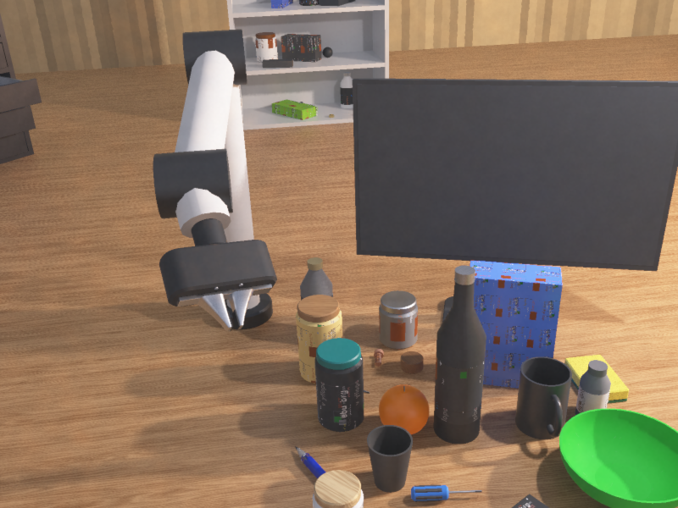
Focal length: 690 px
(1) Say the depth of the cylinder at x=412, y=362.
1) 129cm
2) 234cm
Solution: 1
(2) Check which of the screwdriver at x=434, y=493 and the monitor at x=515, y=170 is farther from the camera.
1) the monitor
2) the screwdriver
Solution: 1
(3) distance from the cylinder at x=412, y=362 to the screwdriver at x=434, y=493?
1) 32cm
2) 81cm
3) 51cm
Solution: 1
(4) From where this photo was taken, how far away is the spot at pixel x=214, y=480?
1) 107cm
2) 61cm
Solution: 1
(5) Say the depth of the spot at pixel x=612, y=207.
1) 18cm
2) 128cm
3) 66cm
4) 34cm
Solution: 2
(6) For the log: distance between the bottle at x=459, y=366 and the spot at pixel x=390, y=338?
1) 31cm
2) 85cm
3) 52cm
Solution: 1
